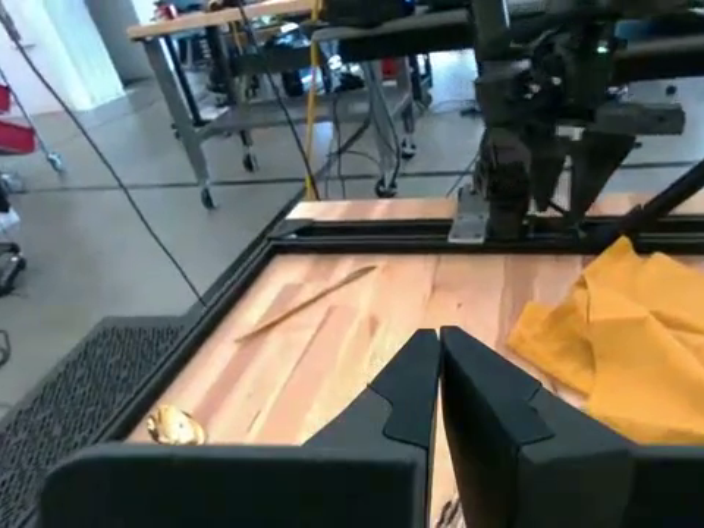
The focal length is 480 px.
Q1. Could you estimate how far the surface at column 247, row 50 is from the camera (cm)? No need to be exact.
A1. Around 325 cm

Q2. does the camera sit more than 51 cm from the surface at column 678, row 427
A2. No

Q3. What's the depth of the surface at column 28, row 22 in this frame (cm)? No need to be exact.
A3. Around 499 cm

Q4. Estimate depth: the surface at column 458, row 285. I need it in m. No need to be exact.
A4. Around 0.61 m

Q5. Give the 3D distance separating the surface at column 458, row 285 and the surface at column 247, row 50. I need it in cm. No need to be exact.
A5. Around 313 cm

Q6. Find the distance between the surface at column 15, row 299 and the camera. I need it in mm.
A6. Around 2473 mm

